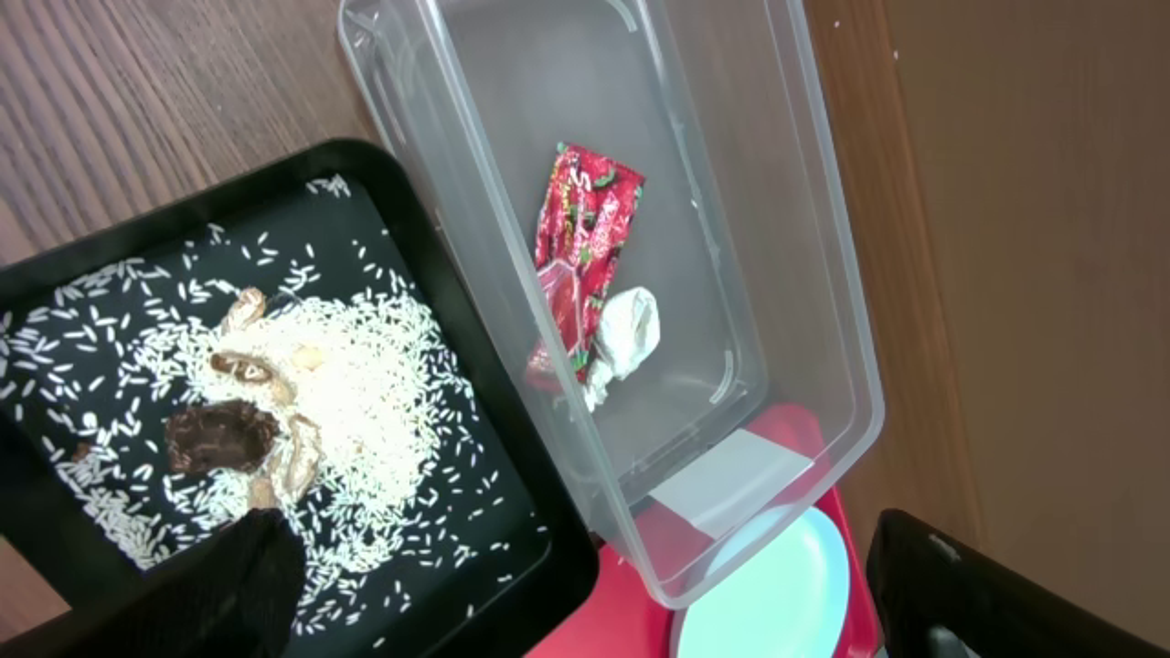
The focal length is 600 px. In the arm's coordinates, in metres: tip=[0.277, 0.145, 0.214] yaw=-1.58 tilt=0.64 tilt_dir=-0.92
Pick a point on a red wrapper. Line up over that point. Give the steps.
Red wrapper: at (584, 231)
Going straight down, the gripper lands at: (349, 363)
Offset right in the picture ≈ 0.121 m
Offset up in the picture ≈ 0.069 m
Picture right, in the arm's axes = (cos(yaw), sin(yaw)) = (cos(-1.58), sin(-1.58)) = (-0.009, -1.000)
Picture up, in the arm's axes = (-sin(yaw), cos(yaw)) = (1.000, -0.009)
Move = offset right · picture right + offset up · picture up = 0.121 · (-0.009, -1.000) + 0.069 · (1.000, -0.009) = (0.068, -0.122) m
Goal = tip + move = (0.277, 0.145) + (0.068, -0.122) = (0.345, 0.023) m
Distance to move = √(0.068² + (-0.122)²) = 0.140 m
Already lined up (within 0.02 m)? 0.140 ≥ 0.02, so no
